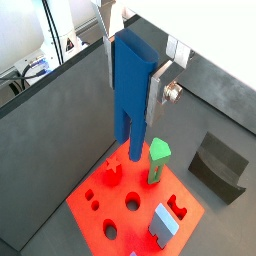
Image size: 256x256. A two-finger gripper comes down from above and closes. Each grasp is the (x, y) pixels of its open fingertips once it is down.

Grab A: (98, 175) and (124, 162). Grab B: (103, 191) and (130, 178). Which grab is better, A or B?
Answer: A

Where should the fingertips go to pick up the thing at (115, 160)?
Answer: [[102, 175], [125, 169]]

